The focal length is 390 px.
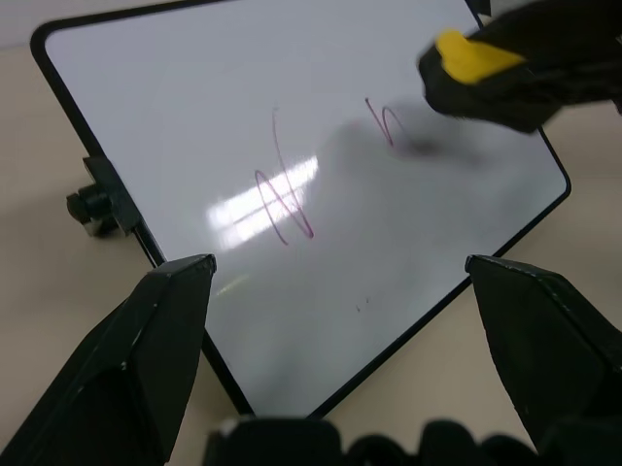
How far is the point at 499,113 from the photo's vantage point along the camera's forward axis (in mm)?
164

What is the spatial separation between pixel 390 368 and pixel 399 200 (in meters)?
0.09

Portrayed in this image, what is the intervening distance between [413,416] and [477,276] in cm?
10.3

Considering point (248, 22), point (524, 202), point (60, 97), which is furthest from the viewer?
point (524, 202)

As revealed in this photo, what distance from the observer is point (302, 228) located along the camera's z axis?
7.24 inches

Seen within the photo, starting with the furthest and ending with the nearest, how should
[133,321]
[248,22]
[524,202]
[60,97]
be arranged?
1. [524,202]
2. [248,22]
3. [60,97]
4. [133,321]

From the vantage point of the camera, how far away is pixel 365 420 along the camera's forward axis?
17.3 centimetres

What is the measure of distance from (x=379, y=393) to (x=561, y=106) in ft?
0.49

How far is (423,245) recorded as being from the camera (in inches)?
8.31

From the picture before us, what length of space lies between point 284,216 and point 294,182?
0.02 meters

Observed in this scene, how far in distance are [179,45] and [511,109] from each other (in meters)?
0.15

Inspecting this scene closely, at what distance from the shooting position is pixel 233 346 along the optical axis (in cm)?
15.9

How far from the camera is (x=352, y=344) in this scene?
18.2cm

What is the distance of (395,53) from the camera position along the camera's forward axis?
233 millimetres

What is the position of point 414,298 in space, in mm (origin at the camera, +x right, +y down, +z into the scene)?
(55, 33, 201)

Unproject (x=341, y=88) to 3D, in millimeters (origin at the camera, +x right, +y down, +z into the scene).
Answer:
(17, -81, 210)

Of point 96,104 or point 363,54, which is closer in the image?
point 96,104

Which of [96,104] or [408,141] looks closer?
[96,104]

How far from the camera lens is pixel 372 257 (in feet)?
0.64

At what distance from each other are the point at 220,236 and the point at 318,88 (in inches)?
3.84

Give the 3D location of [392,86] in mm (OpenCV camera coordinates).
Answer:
(48, -88, 226)

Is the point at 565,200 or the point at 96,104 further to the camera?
the point at 565,200

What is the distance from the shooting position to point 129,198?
0.15 m
